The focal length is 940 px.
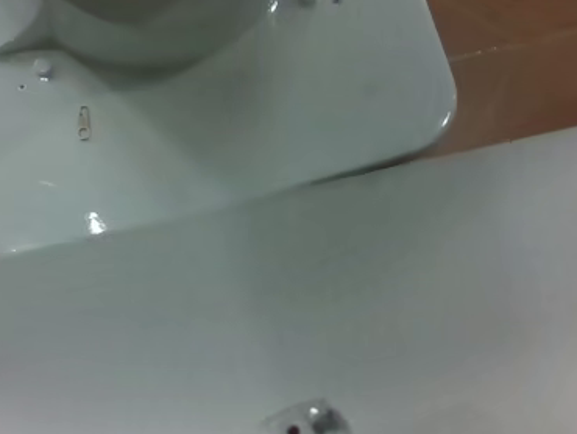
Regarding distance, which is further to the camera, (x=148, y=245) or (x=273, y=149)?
(x=273, y=149)

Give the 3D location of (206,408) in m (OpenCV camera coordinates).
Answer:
(-0.018, 0.042, 0.208)

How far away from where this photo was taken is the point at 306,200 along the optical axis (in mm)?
217

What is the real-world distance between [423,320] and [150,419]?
65mm

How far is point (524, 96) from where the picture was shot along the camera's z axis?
31.34 inches

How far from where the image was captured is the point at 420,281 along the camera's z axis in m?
0.218

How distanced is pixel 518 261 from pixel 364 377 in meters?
0.045

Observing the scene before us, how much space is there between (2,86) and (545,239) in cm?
41.8

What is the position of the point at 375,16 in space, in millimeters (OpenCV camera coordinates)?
(55, -128, 609)

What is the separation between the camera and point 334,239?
0.710ft

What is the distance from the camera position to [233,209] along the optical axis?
214 millimetres

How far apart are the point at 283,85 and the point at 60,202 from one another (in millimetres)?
156

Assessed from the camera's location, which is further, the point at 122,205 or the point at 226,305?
the point at 122,205

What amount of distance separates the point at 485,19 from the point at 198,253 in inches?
25.29

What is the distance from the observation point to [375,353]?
21.5 cm

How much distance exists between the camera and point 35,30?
1.815ft

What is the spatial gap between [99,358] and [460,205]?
89 mm

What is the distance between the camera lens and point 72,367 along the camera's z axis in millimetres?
205

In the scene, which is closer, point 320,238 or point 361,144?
point 320,238

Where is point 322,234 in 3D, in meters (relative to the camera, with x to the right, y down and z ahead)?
(0.008, 0.004, 0.216)

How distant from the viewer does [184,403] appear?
20.8cm
